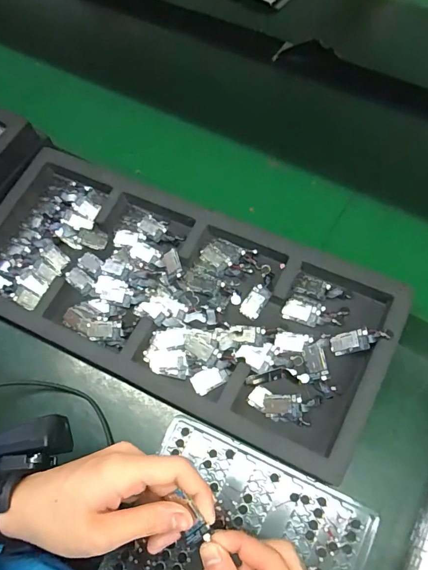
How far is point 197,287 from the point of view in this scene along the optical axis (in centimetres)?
44.9

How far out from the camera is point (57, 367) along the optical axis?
16.52 inches

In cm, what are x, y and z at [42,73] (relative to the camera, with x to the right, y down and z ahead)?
(-28.4, -33.7, 68.8)

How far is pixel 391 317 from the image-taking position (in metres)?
0.40

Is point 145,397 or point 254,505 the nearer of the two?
point 254,505

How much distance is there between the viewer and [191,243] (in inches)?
18.47

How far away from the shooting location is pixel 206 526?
0.24 m

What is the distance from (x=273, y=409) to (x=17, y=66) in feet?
2.27

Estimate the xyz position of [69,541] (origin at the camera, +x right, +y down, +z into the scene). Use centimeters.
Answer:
(-9.7, 17.2, 23.3)

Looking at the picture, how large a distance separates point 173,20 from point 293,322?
63.6 centimetres

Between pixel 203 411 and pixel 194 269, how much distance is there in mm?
164

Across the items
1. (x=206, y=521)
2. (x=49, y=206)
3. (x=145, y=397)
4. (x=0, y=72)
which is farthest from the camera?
(x=0, y=72)

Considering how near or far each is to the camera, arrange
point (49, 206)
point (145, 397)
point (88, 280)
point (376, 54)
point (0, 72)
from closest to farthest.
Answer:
point (145, 397)
point (88, 280)
point (49, 206)
point (0, 72)
point (376, 54)

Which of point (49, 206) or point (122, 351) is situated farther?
point (49, 206)

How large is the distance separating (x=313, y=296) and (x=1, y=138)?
1.418 feet

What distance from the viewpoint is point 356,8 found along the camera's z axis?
83.2cm

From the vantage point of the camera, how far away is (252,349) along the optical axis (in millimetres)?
412

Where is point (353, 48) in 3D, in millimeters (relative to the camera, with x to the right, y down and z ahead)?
(269, -449, 857)

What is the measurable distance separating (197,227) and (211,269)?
0.05 meters

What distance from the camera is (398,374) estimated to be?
0.41m

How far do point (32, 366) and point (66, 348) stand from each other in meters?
0.05

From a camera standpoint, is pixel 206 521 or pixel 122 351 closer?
pixel 206 521

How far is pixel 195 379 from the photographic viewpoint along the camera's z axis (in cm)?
40.2
